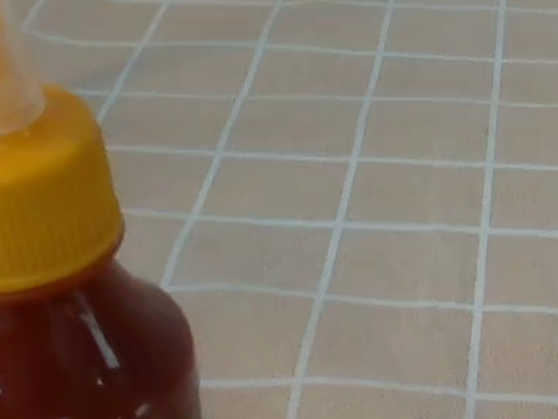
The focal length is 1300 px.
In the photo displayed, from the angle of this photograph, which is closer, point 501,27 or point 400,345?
point 400,345

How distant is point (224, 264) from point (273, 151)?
0.228ft

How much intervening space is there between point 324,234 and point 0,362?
0.233 m

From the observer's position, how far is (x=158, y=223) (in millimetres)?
449

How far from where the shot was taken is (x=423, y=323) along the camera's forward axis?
39.2cm

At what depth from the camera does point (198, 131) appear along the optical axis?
496 mm

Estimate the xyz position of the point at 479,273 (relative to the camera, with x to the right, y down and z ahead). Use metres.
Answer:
(0.063, 0.020, 0.410)

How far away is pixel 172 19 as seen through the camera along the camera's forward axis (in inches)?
22.59

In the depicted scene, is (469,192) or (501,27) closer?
(469,192)

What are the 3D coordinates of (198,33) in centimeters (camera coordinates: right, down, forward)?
(-3.3, -7.4, 56.2)

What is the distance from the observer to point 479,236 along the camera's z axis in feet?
1.399

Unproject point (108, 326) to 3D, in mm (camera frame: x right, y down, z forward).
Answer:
(-27, 19, 215)

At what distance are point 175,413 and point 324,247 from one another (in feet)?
0.679

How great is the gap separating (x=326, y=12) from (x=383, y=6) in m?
0.025

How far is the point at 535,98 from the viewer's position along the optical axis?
0.498 meters

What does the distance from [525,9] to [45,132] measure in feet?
1.291

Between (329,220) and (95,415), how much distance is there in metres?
0.236

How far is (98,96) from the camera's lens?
20.58 inches

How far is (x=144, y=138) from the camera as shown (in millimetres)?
495

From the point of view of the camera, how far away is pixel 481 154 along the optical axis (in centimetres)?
46.7

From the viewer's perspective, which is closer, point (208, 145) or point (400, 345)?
point (400, 345)
